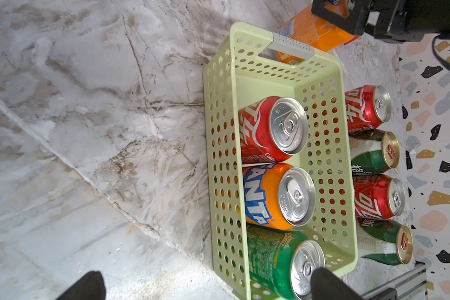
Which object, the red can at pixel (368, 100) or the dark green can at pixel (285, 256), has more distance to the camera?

The red can

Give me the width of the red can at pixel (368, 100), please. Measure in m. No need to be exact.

0.07 metres

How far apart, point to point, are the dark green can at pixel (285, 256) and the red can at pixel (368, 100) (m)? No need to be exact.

0.26 metres

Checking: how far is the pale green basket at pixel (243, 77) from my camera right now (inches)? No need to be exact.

13 inches

